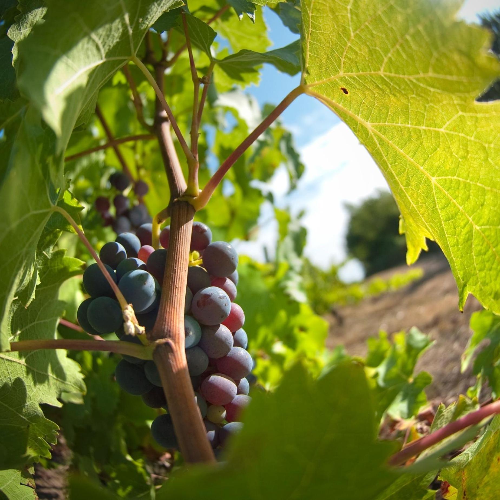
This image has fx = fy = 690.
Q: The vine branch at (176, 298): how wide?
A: I'd put it at 0.007 meters.
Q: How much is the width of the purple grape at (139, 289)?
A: The purple grape at (139, 289): about 0.015 meters.
